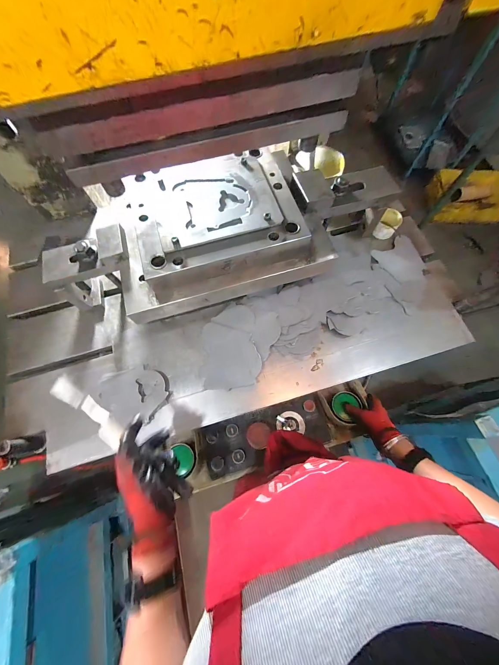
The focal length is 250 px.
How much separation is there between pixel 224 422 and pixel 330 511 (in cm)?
41.6

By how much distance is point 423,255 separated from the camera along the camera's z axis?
0.731 meters

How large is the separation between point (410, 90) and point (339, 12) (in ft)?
8.016

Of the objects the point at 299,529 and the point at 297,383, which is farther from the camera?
the point at 297,383

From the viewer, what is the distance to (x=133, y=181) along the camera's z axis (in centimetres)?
52.9

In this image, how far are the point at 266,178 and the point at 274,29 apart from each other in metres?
0.409

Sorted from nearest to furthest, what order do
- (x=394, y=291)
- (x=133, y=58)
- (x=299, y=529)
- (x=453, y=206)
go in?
1. (x=133, y=58)
2. (x=299, y=529)
3. (x=394, y=291)
4. (x=453, y=206)

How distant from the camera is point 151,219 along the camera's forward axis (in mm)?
490

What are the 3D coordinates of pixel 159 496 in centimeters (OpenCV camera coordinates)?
(-12.2, 22.2, 33.7)

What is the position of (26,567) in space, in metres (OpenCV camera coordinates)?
(-0.448, 0.472, 0.500)

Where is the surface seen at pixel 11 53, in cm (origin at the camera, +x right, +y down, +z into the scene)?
(-11.5, -13.4, 12.2)

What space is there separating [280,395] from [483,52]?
204.4 centimetres

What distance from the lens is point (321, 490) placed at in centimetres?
24.0

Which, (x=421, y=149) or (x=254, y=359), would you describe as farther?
(x=421, y=149)

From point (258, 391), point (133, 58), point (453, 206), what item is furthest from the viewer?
point (453, 206)

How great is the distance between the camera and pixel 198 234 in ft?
1.560

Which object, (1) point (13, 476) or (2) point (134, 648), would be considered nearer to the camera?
(2) point (134, 648)

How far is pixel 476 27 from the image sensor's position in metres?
1.284

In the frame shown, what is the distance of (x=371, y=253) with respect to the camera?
68.0cm

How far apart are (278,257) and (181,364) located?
1.059 feet

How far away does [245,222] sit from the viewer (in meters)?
0.480

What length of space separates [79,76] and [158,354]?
0.507m

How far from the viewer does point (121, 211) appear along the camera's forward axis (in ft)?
1.711
